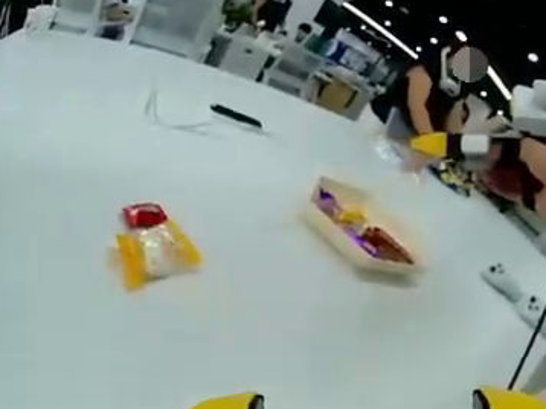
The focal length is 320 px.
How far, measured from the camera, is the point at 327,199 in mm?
487

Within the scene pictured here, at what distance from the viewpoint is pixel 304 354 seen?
0.250 meters

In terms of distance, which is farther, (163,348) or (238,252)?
(238,252)

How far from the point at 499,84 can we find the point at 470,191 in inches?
161.94

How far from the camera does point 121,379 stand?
0.563 ft

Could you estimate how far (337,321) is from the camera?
30.0 cm

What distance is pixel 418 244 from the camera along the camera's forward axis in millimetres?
515

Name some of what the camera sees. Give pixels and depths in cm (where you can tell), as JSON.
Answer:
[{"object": "shallow wooden tray", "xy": [360, 229]}, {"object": "white table", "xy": [35, 342]}, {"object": "yellow packet", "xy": [156, 251], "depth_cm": 25.4}]

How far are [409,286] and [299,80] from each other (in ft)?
9.918

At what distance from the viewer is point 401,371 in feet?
0.878

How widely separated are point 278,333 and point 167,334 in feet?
0.315

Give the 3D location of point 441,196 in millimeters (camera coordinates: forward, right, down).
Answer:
(1023, 583, -39)

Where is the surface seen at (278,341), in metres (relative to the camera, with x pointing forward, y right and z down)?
(0.252, 0.001, 0.112)

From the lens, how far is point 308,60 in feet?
10.011

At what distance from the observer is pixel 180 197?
36.6cm

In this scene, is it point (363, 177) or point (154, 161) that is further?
point (363, 177)

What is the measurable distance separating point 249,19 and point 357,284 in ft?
10.661

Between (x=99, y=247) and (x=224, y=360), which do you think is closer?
(x=224, y=360)
